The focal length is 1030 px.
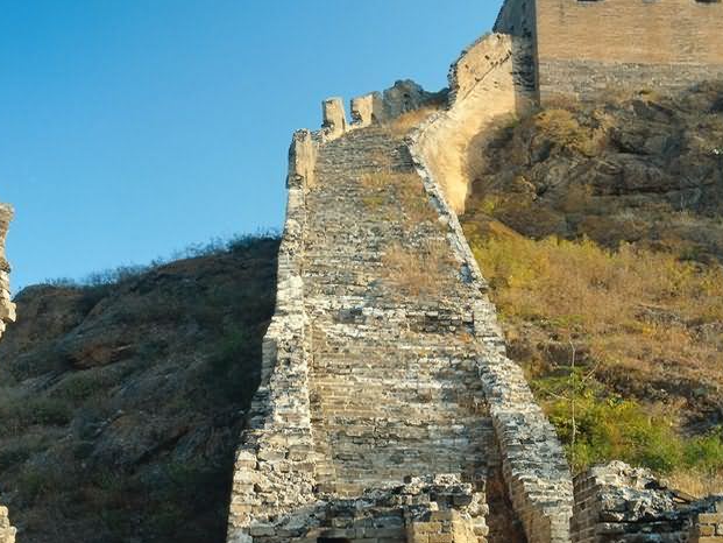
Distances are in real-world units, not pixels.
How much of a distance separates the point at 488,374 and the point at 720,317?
305 inches

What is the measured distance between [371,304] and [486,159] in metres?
14.6

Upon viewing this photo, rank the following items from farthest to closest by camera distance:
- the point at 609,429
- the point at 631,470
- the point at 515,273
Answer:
1. the point at 515,273
2. the point at 609,429
3. the point at 631,470

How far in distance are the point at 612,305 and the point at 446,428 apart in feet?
26.0

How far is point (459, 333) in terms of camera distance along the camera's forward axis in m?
17.3

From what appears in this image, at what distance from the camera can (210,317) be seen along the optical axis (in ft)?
79.1

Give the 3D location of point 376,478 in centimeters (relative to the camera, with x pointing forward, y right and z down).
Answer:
(1346, 20, 272)

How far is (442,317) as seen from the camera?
1766 cm

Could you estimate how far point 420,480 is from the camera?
33.7 ft

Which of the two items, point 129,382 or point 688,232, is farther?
point 688,232

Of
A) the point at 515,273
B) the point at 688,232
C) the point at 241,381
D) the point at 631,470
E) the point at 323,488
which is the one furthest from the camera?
the point at 688,232

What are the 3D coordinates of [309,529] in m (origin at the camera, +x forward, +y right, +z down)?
(9.49, -0.49, 2.39)

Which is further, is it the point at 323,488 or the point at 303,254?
the point at 303,254

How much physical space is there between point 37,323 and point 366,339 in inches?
568

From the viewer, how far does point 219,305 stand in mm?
24853

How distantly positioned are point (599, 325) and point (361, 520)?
38.8ft

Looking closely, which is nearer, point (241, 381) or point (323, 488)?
point (323, 488)

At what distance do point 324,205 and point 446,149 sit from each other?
807cm

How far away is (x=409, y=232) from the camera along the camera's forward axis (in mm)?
21790

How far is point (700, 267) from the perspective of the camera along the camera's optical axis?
80.7 ft

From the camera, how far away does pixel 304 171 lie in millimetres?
24629

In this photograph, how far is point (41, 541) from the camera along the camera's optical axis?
14849 mm

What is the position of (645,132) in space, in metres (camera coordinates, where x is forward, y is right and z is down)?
(31.78, 8.75, -4.28)
